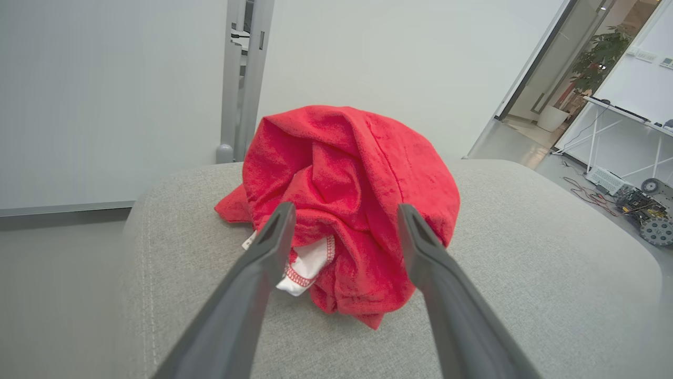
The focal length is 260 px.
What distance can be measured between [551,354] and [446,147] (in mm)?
904

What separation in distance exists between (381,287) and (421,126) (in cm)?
82.9

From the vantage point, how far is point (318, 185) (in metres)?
0.194

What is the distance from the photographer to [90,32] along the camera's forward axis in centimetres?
39.9

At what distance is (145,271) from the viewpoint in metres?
0.242

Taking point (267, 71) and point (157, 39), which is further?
point (267, 71)

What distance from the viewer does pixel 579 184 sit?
249.7cm

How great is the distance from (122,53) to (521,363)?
2.066ft

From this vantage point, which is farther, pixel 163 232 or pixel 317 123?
pixel 163 232

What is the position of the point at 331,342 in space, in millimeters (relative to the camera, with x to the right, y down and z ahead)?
(-4, 126, 209)

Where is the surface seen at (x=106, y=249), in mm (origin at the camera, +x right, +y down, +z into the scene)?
(-516, 136, 559)

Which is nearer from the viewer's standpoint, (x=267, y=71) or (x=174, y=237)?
(x=174, y=237)

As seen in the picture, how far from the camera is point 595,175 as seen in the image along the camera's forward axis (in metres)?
2.575

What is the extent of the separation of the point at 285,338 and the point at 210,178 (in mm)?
232

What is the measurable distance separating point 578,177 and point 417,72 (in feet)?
10.070

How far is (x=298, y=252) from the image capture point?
192 mm

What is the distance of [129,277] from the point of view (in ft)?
0.824

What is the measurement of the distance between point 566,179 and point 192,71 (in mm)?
3315

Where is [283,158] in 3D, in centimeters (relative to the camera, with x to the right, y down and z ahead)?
(-4.5, -2.6, 21.5)

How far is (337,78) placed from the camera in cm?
65.6

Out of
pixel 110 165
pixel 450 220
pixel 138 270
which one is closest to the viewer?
pixel 450 220

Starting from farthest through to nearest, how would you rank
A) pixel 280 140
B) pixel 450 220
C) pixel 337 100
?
pixel 337 100
pixel 280 140
pixel 450 220

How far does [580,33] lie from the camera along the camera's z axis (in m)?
3.328
